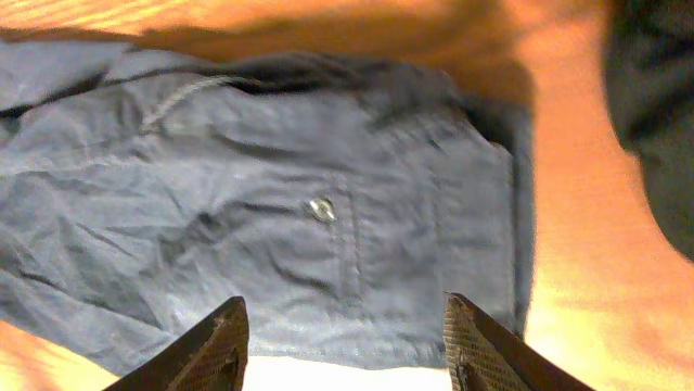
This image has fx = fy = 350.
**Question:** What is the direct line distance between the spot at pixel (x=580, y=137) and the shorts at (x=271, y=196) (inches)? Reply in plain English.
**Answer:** 7.8 inches or so.

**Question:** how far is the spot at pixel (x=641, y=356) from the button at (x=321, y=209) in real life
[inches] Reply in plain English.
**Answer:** Close to 9.3 inches.

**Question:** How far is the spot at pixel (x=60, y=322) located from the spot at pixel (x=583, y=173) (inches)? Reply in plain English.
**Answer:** Around 18.7 inches, point to point.

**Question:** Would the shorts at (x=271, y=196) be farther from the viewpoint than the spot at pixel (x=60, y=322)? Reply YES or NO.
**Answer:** NO

